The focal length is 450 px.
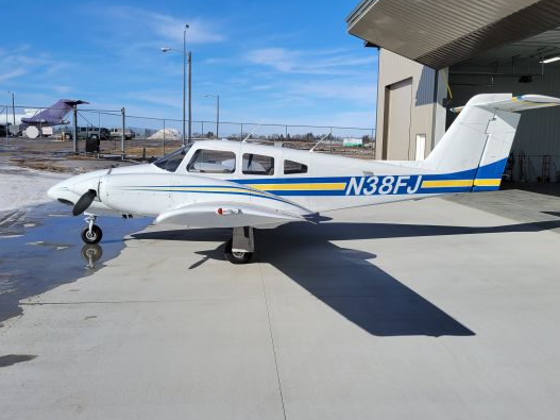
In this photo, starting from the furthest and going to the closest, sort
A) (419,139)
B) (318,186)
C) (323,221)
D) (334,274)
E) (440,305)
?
(419,139) > (323,221) > (318,186) > (334,274) > (440,305)

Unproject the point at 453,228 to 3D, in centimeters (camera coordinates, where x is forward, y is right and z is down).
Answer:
(1139, 435, 45)

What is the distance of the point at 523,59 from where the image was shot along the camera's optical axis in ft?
66.5

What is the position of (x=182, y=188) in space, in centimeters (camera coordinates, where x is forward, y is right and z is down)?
(803, -173, -38)

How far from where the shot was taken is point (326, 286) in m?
6.67

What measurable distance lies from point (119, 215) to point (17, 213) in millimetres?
4860

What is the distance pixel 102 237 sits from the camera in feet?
30.7

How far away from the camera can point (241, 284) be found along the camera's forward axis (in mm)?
6695

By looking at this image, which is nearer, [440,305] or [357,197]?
[440,305]

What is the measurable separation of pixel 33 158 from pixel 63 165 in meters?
4.98

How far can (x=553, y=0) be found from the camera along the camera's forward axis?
10320 millimetres

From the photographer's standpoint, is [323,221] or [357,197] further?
[323,221]

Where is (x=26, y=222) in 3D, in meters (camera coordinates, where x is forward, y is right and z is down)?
(10.59, -5.89, 0.29)

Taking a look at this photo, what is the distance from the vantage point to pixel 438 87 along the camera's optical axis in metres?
17.5

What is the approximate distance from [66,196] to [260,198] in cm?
364

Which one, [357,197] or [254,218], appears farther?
[357,197]

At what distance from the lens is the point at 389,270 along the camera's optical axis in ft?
24.8

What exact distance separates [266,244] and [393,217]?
4989mm

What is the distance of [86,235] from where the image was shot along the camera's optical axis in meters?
8.77

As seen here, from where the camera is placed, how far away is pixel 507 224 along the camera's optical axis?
11847 mm

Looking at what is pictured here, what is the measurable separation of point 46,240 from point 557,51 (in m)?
19.9

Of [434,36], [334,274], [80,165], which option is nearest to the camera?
[334,274]

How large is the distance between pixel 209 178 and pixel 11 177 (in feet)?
46.2
